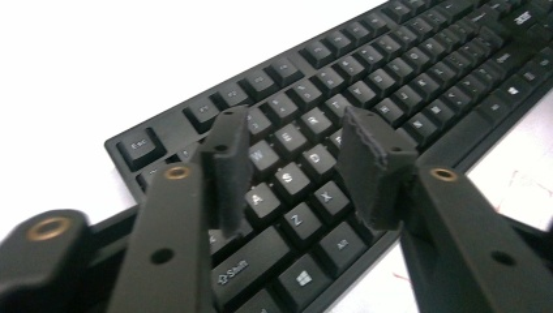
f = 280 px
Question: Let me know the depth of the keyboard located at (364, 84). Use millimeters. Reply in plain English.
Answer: Somewhere near 175 millimetres.

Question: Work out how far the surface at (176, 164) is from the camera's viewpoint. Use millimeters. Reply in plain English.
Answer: The surface at (176, 164) sits about 81 millimetres away.

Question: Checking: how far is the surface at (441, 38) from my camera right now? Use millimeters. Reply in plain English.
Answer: I'd estimate 204 millimetres.

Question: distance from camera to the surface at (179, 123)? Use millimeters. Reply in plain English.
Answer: Roughly 152 millimetres from the viewpoint.

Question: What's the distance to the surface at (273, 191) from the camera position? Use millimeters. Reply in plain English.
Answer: 140 millimetres.

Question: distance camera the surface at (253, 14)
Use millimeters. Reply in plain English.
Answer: Close to 230 millimetres.

